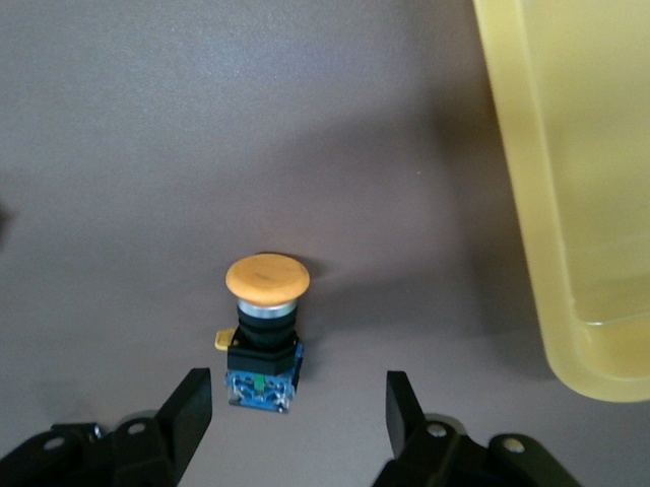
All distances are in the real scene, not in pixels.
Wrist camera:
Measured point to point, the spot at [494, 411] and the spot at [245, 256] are 6.5 in apart.
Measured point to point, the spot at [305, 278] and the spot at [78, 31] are 5.8 in apart.
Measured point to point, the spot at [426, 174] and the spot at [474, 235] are 1.5 in apart.
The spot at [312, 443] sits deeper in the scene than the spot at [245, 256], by 1.6 in.
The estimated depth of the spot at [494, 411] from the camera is 8.7 in.
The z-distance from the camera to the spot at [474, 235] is 7.3 in.
